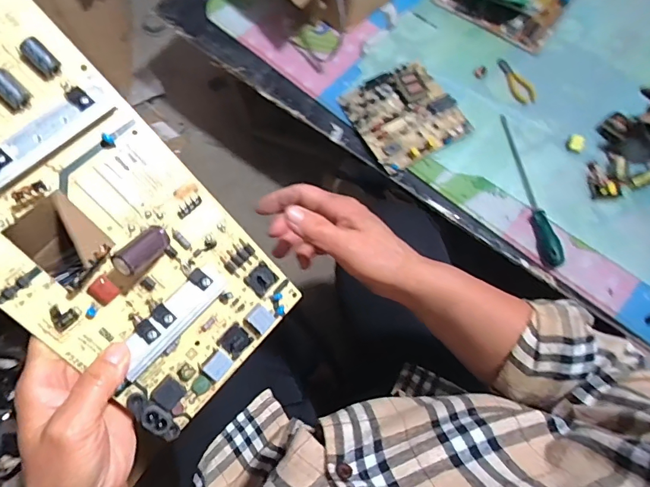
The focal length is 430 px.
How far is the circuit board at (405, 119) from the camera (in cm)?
76.3
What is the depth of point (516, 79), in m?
0.80
